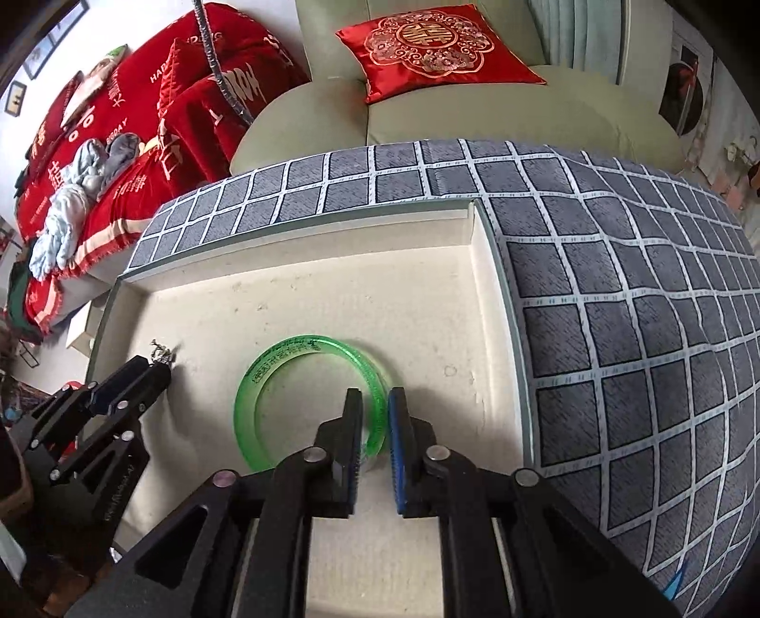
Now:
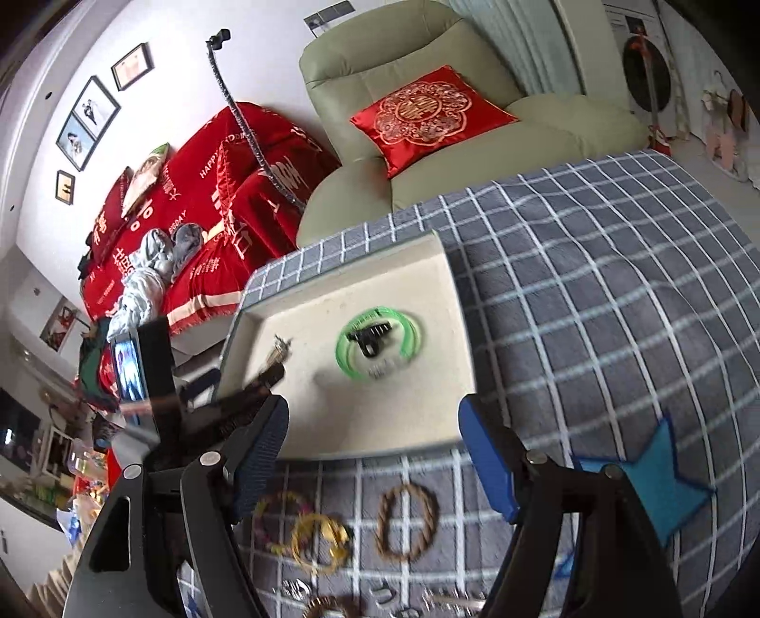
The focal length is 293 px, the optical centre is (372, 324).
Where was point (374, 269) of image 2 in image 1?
[331, 246]
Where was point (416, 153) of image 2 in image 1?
[411, 81]
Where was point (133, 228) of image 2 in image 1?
[71, 139]
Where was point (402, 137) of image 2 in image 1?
[397, 60]
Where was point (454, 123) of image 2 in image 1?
[468, 62]
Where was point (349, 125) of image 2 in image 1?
[334, 39]
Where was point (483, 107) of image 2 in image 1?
[507, 56]
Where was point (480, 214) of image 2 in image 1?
[530, 190]
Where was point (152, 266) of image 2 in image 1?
[80, 183]
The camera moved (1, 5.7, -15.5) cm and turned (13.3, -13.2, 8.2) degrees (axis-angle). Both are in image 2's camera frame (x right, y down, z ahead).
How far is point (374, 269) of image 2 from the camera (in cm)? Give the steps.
Match in image 1: (331, 246)
Lens distortion: small
With the camera's turn undone = (331, 246) rotated by (-13.3, 13.2, -8.2) degrees = (394, 318)
Disparity in y = 318 - 269 = 49 px
Pixels from centre = 318 - 324 = -6 px
Depth = (focal length · move down - pixels from centre · move ahead) / disparity = (293 · 5.7 - (-6) · (-15.5)) / 49 = (1670.1 - 93) / 49 = 1577.1 / 49 = 32.2 cm
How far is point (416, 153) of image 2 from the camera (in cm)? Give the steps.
Match in image 1: (411, 81)
Lens distortion: too large to triangulate
Depth ≈ 68.0 cm
